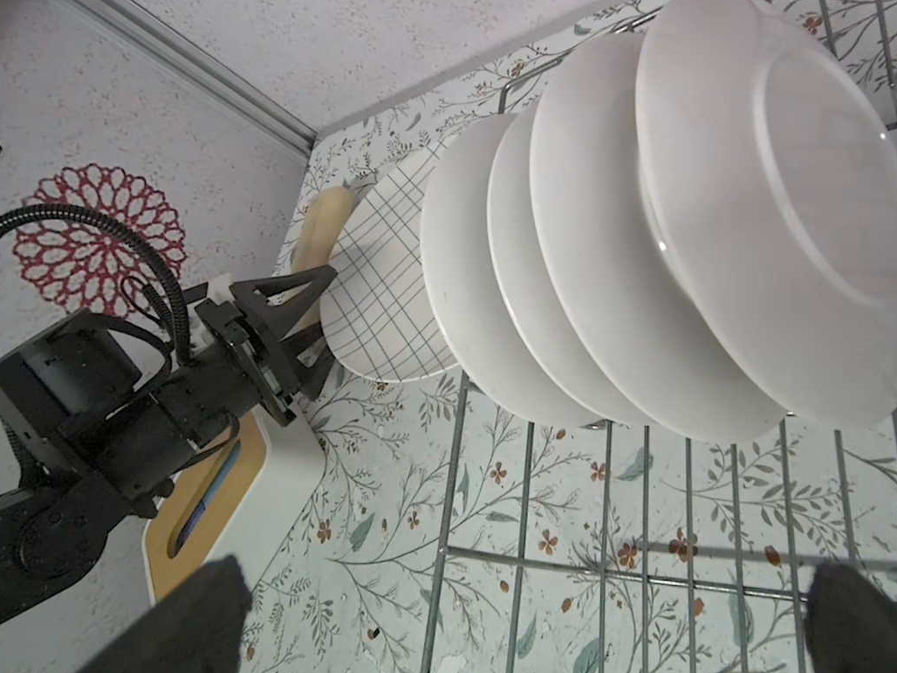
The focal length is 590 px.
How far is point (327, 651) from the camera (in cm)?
45.6
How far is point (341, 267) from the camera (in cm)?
54.5
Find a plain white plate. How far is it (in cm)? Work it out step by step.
Pixel: (643, 331)
Opposite edges: (561, 66), (703, 439)
Size in pixels = √((703 - 561)² + (439 - 66)²) = 399 px
Physical size ≈ 16.5 cm
Distance = focal length · physical size / size in pixels = 590 · 16.5 / 399 = 24.4 cm
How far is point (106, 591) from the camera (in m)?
0.633
